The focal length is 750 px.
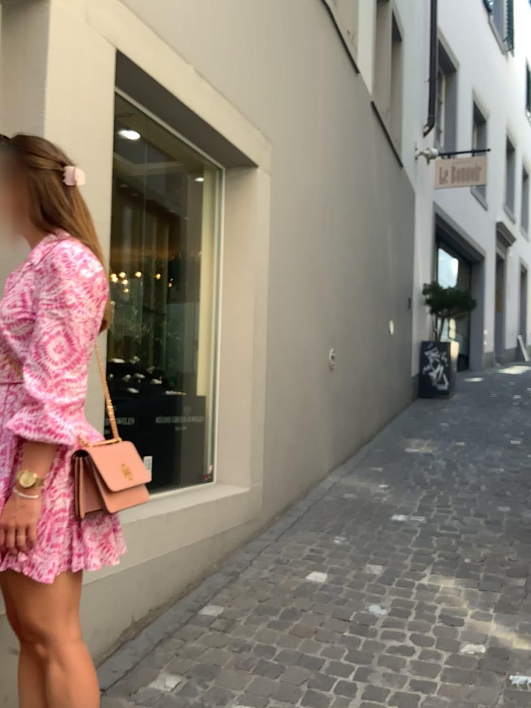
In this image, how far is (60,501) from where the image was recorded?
172 cm

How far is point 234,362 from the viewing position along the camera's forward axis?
13.2 feet

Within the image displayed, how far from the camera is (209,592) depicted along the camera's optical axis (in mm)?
3239

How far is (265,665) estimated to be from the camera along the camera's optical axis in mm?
2623

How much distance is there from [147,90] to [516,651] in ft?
8.69

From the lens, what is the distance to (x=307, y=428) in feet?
15.6

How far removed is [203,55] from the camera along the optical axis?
135 inches

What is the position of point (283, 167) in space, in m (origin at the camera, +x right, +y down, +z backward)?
(0.10, -1.09, -4.40)

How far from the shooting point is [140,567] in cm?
290

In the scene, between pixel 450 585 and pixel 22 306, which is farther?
pixel 450 585

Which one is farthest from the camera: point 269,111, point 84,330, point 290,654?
point 269,111

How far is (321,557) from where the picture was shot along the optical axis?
3.68 meters

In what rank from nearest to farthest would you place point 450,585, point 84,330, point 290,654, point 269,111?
point 84,330, point 290,654, point 450,585, point 269,111

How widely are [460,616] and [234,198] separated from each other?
2.39 meters

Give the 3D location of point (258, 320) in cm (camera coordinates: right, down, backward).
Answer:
(-4, -18, -408)

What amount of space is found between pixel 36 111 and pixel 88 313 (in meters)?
0.97

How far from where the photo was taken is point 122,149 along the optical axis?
440 cm

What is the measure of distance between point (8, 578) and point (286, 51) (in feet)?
11.8

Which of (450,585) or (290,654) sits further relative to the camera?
(450,585)

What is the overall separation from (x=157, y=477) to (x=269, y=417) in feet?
2.36

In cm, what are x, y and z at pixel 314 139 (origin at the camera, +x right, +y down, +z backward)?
(32, -139, -489)

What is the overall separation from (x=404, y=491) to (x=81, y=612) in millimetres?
2662
